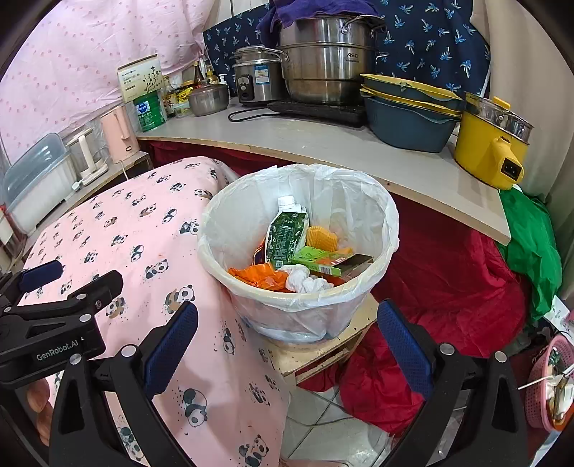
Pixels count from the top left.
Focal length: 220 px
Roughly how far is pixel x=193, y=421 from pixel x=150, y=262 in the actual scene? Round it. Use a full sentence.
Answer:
From pixel x=193, y=421 to pixel x=150, y=262 it is 8 inches.
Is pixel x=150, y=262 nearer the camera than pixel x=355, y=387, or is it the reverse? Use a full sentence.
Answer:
In the depth comparison of pixel x=150, y=262 and pixel x=355, y=387, the closer one is pixel x=150, y=262.
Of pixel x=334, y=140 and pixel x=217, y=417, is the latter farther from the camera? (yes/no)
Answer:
No
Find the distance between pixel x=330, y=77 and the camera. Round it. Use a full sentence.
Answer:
Pixel x=330, y=77 lies at roughly 17 inches from the camera.
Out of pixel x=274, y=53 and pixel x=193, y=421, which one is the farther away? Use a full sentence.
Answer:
Ranking pixel x=274, y=53 and pixel x=193, y=421 by depth, the farther comes out as pixel x=274, y=53.
